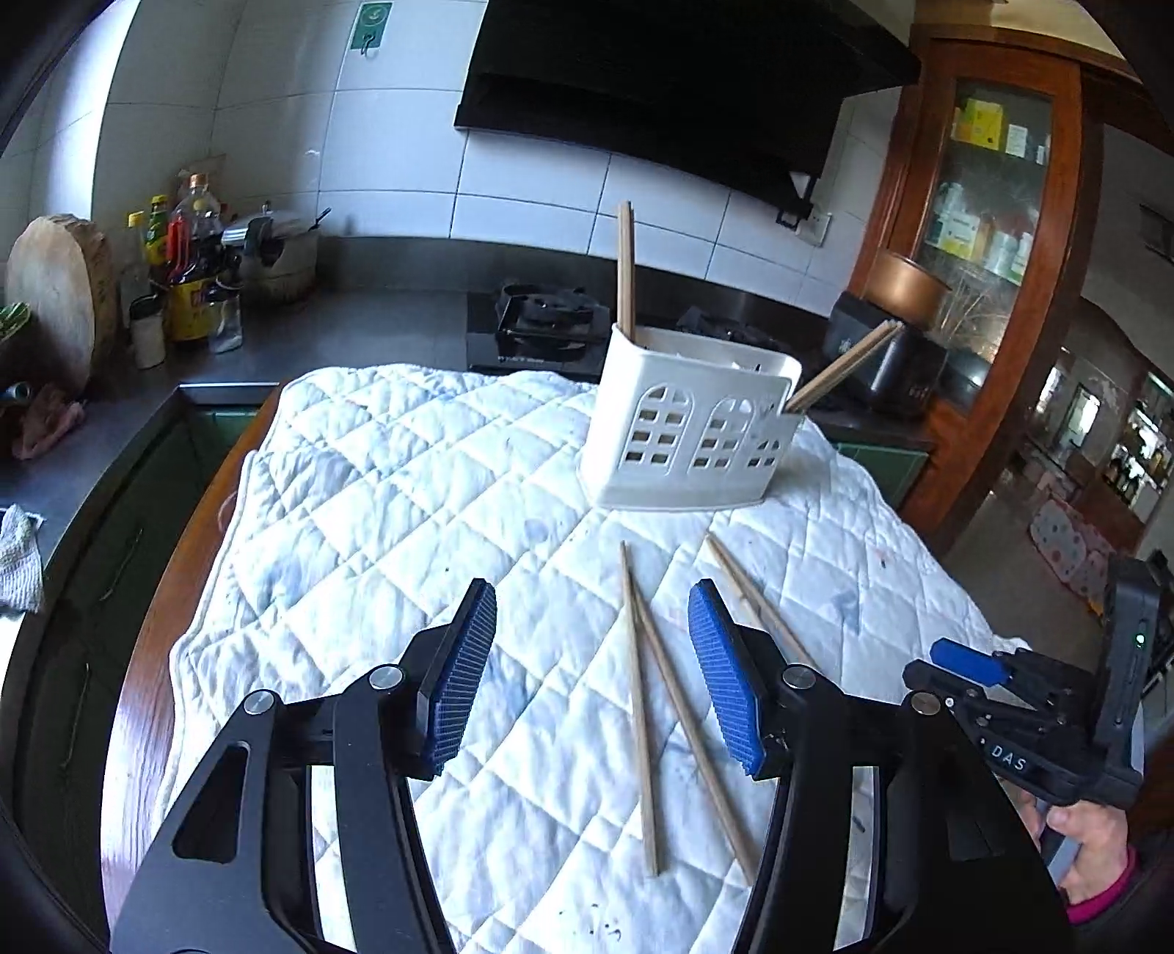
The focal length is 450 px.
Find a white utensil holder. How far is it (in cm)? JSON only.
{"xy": [686, 425], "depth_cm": 35.4}
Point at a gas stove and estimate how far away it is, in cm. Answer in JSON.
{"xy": [539, 315], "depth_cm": 76.0}
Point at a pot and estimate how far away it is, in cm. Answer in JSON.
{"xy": [274, 249], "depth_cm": 58.7}
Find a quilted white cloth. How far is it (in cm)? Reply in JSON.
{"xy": [412, 483], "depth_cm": 35.7}
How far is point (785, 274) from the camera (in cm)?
113.6
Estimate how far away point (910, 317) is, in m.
0.827
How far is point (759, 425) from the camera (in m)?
0.375
